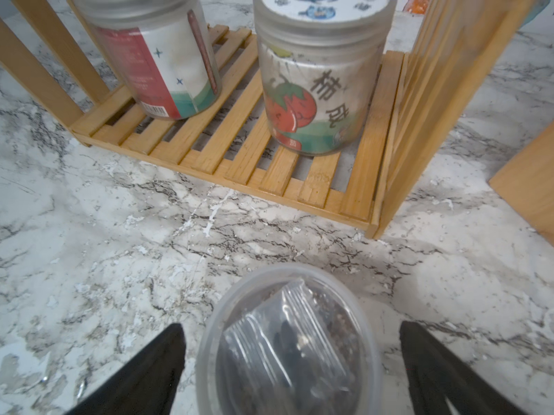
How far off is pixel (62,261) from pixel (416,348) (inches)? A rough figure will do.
9 inches

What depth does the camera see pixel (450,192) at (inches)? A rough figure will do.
7 inches

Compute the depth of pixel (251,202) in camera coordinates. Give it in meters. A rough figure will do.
0.19 meters

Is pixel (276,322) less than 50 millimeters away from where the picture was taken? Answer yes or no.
no

